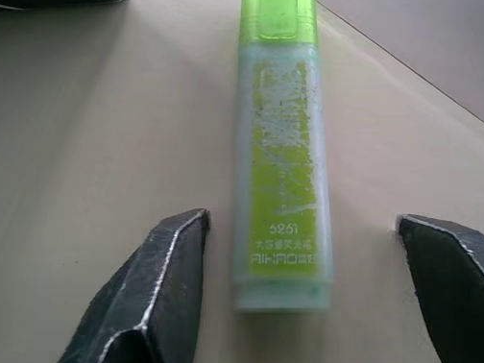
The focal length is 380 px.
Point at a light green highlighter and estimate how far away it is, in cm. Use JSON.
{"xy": [281, 143], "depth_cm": 9.9}
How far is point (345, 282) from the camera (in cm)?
9.7
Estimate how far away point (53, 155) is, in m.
0.118
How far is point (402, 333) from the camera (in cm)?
9.3
